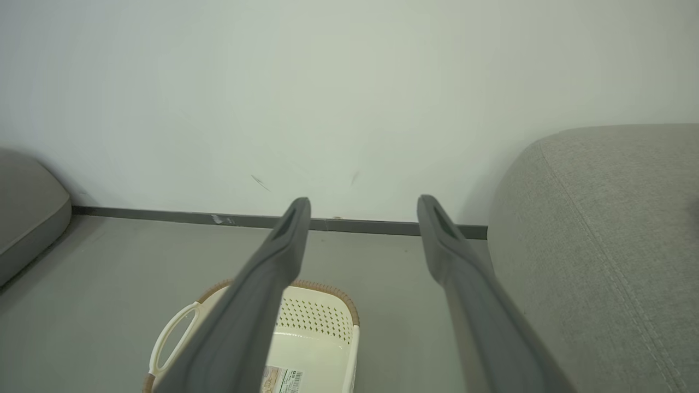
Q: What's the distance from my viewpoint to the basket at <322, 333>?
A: 50.2cm
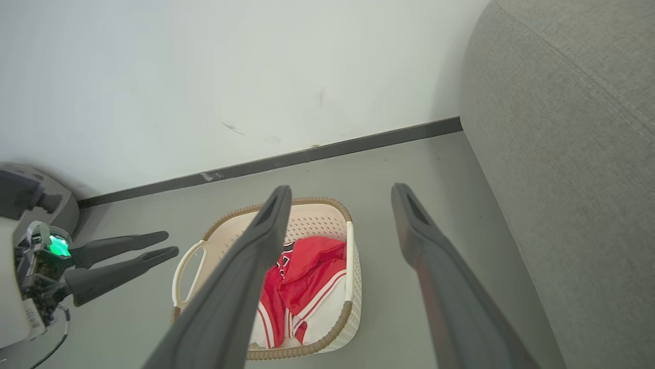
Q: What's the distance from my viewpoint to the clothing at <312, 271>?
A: 44.9cm
